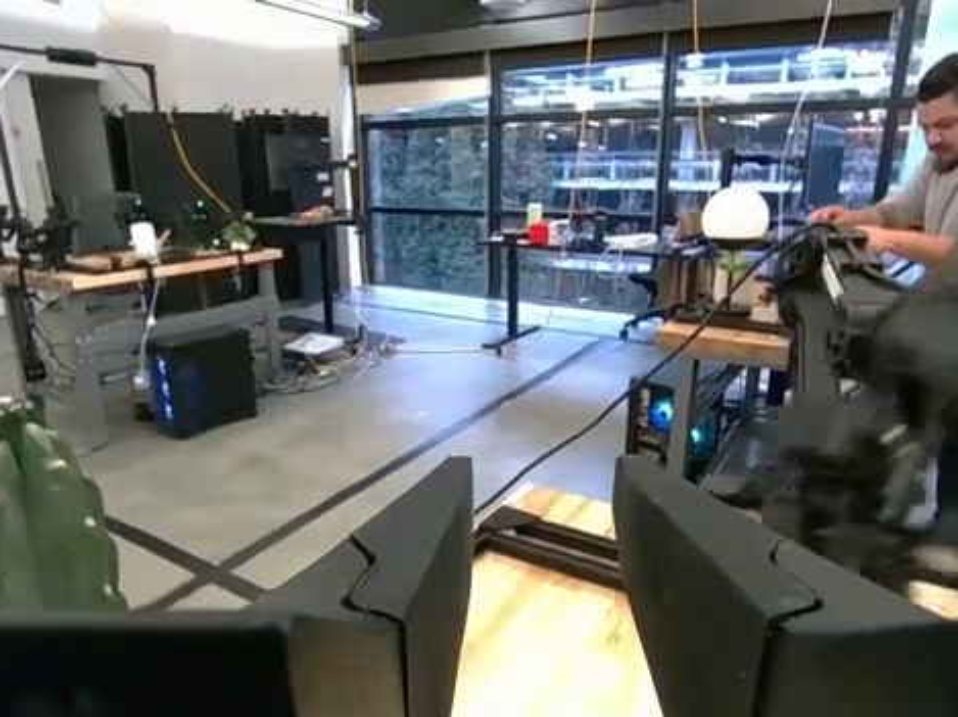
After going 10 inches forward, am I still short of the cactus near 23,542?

no

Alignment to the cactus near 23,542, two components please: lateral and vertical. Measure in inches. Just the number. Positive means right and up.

[-8.3, -4.3]

